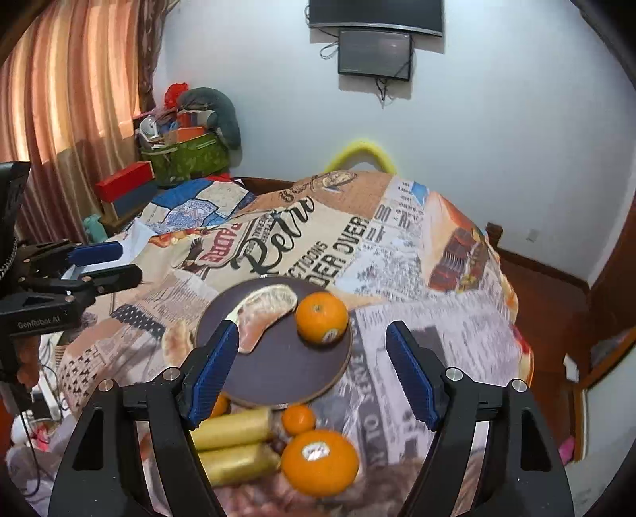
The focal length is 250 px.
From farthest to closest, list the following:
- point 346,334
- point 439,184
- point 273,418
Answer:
point 439,184 > point 346,334 > point 273,418

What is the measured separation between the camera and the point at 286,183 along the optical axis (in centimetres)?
95.8

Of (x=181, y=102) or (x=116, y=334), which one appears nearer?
(x=116, y=334)

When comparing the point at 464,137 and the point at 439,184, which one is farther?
the point at 439,184

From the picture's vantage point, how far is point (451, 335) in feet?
0.986

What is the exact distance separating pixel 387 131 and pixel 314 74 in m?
0.550

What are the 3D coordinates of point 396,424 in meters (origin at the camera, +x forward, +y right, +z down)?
(0.207, 0.089, 0.167)

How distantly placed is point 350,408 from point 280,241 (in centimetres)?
33.7

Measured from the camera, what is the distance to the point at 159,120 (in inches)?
53.04

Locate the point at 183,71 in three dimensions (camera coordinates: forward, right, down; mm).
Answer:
(1304, -1009, -1526)

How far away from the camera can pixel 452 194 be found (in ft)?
4.177

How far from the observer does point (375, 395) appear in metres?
0.235

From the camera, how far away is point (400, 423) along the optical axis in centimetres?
20.7

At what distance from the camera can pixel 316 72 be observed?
1.115 metres

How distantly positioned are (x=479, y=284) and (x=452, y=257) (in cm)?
8.3

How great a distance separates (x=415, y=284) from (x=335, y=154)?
1.255 metres

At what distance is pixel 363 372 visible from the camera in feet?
0.858

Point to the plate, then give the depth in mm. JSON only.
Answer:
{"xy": [278, 374], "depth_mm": 259}
